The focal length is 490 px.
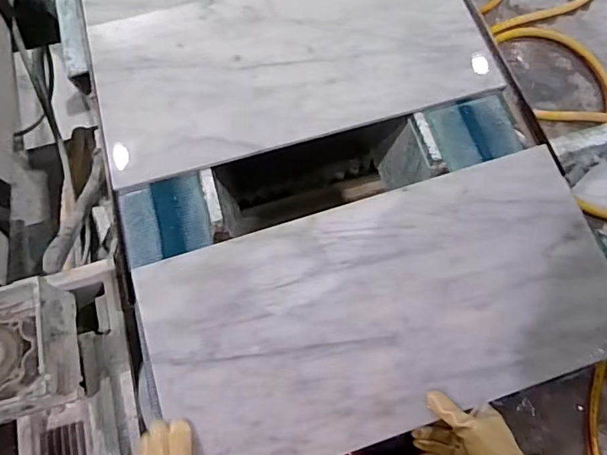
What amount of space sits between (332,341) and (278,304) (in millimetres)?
83

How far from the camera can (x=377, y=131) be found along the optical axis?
1.08m

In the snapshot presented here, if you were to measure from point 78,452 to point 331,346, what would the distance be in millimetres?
354

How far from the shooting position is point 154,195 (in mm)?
709

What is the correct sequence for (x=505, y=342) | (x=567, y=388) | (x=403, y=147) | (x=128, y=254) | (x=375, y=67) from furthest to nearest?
1. (x=567, y=388)
2. (x=403, y=147)
3. (x=375, y=67)
4. (x=128, y=254)
5. (x=505, y=342)

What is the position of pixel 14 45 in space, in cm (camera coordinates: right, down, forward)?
(-58.0, -36.5, 104.7)

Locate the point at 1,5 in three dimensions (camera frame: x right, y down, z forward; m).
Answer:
(-0.573, -0.422, 0.994)

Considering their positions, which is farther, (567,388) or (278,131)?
(567,388)

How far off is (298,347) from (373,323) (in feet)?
0.33

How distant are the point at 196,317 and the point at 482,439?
1.213 ft

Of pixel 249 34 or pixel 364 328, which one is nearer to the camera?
pixel 364 328

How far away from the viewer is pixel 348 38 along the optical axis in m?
0.79

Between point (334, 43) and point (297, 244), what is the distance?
13.59 inches

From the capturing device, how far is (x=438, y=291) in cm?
61.7

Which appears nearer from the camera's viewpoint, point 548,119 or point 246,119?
point 246,119

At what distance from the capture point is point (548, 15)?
1.72 metres

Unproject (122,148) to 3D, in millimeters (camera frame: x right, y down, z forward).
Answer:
(-256, -112, 721)

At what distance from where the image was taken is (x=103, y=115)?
0.75 m

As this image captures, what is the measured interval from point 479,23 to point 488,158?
0.765 ft

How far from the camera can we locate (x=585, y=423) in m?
1.20

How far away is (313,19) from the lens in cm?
79.5

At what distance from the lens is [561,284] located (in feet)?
1.98

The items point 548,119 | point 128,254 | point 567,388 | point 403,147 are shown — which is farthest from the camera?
point 548,119
